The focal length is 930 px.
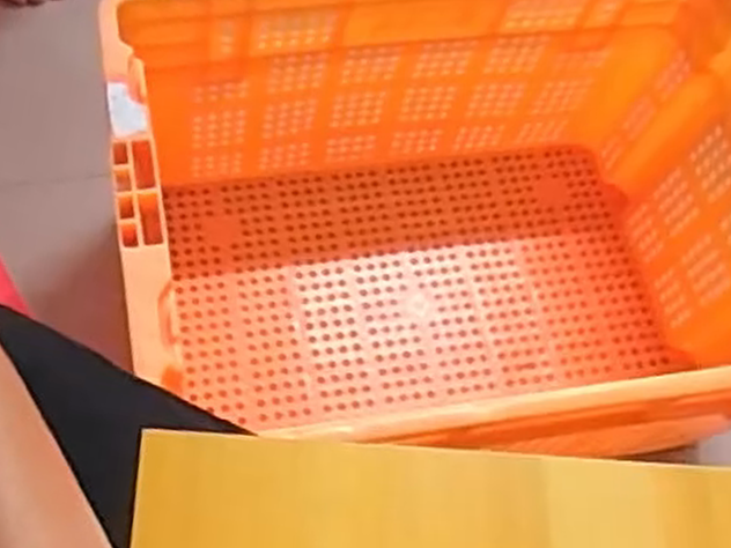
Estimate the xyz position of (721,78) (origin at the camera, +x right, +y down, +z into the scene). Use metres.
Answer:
(0.318, -0.181, 0.876)

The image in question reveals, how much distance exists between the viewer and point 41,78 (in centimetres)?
110.2

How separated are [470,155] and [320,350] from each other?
0.974 feet

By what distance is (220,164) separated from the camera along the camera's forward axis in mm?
994

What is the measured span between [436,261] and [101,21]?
0.466m

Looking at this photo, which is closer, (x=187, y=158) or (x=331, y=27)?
(x=331, y=27)

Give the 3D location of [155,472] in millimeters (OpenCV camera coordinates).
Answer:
(-87, 81, 384)

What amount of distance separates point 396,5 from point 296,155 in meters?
0.239

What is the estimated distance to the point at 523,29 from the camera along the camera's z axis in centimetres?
88.8

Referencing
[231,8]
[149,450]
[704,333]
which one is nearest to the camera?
[149,450]

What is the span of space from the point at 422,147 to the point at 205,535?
73.2 cm

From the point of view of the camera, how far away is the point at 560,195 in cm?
108.5

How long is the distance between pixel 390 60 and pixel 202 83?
187mm

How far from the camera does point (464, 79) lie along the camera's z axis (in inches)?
37.41

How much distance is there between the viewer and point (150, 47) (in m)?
0.790

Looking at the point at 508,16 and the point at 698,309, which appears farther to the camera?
the point at 698,309

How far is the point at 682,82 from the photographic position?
3.041 ft

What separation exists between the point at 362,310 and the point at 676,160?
349 millimetres

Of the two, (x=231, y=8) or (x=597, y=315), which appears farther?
(x=597, y=315)

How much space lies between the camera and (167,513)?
37.8cm

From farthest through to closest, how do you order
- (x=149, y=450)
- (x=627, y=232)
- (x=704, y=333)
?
(x=627, y=232) > (x=704, y=333) > (x=149, y=450)

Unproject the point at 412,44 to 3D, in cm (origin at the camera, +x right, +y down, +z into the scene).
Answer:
(4.3, -22.2, 88.6)

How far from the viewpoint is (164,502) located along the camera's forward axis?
379mm
